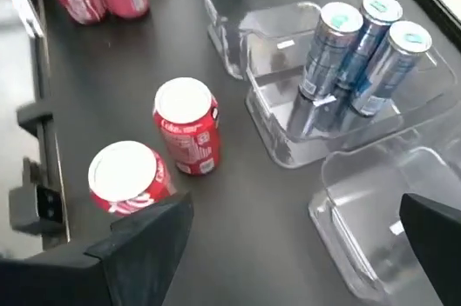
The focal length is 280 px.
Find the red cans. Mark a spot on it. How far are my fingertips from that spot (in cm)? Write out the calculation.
Where the fingertips would meet: pixel (298, 201), depth ≈ 10.9 cm
Red cans: pixel (187, 124), depth ≈ 27.7 cm
Forward = object depth - fingertip depth = 27.7 - 10.9 = 16.8 cm
Right of the fingertips ≈ -9.1 cm
Down from the fingertips ≈ -4.6 cm
Total distance = √(forward² + right² + down²) = √(16.8² + (-9.1)² + (-4.6)²) = 19.7 cm
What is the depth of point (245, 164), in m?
0.396
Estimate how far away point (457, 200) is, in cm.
40.7
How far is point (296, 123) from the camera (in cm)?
43.3
